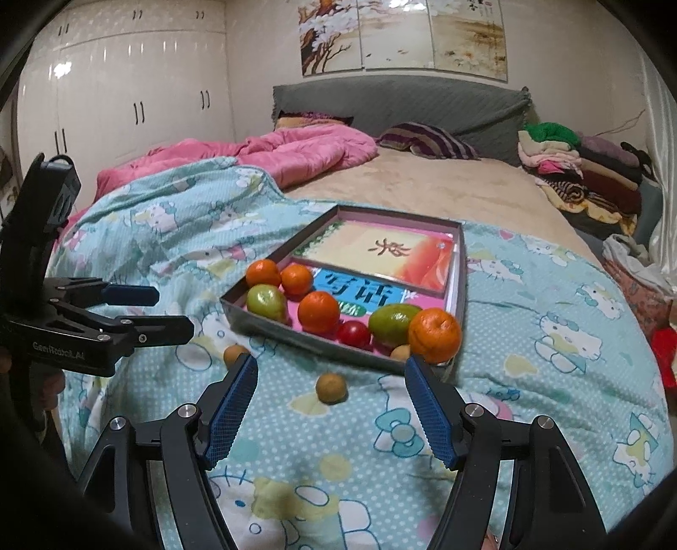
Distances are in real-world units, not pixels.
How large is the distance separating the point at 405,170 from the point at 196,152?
0.868m

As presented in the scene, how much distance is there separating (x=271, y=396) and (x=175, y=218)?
1.269 ft

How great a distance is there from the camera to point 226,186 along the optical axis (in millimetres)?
517

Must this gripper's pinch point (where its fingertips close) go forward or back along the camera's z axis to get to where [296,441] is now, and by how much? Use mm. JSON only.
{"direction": "forward", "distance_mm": 31}

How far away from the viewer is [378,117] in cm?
169.8

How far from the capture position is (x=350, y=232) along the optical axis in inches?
15.91

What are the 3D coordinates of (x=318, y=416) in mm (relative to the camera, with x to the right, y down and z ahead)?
(-11, 93, 177)

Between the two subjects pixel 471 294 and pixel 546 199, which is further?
pixel 546 199

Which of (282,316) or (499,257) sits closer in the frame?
(282,316)

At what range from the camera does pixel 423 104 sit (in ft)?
4.925

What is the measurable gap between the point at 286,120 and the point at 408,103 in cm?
105.1

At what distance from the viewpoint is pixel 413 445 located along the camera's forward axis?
0.148 meters

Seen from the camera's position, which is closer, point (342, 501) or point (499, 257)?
point (342, 501)

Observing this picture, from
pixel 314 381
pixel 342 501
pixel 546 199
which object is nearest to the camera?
pixel 342 501

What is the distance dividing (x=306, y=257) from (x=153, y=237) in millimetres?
277

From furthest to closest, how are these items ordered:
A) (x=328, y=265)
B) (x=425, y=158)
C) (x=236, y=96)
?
1. (x=236, y=96)
2. (x=425, y=158)
3. (x=328, y=265)

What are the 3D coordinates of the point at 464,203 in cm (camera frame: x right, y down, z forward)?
(33.1, -21.9, 57.7)

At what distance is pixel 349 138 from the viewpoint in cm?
122.0

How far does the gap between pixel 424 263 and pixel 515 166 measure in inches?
71.41

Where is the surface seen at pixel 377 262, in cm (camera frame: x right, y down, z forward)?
(5.5, -3.4, 32.9)

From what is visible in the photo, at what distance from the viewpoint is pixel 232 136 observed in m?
2.471

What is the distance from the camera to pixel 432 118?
1526mm

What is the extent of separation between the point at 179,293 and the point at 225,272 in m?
0.071

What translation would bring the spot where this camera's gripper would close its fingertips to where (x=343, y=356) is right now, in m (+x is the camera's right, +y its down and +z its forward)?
(0.007, 0.016, 0.073)

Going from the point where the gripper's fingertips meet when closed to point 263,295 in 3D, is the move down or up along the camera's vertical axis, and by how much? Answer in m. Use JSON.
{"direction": "up", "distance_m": 0.031}

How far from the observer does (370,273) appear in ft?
1.022

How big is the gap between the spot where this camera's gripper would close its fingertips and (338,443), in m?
0.075
